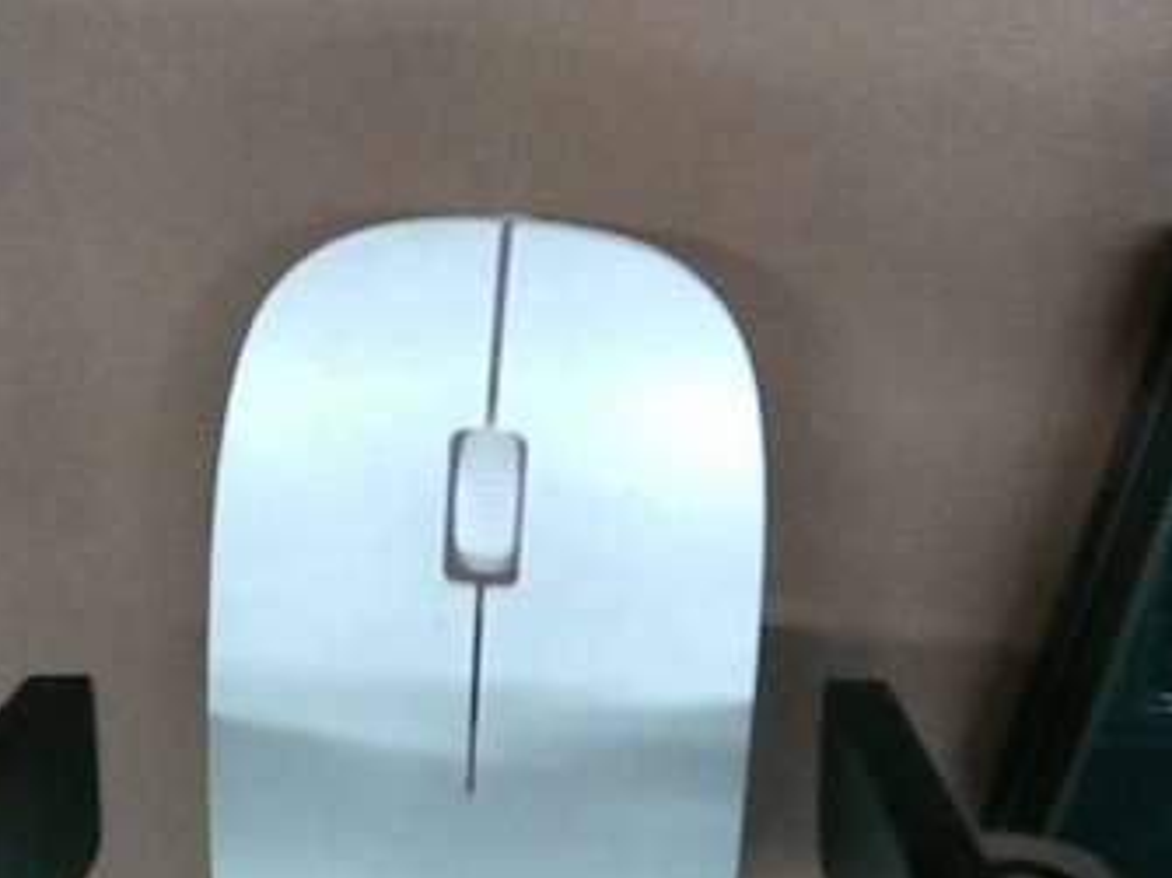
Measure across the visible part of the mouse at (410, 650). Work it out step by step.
Real span ≈ 5.5 cm
Endpoints: (208, 650), (757, 650)
Apparent span = 757 − 208 = 549 px
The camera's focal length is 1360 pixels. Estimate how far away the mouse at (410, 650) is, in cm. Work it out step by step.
Distance = focal length × real span ÷ apparent span = 1360 × 5.5 ÷ 549 = 13.6 cm
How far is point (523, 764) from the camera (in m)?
0.135
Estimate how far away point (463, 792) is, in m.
0.136
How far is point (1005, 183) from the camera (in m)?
0.143
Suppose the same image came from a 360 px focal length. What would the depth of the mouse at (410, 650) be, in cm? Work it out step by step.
Distance = focal length × real span ÷ apparent span = 360 × 5.5 ÷ 549 = 3.6 cm
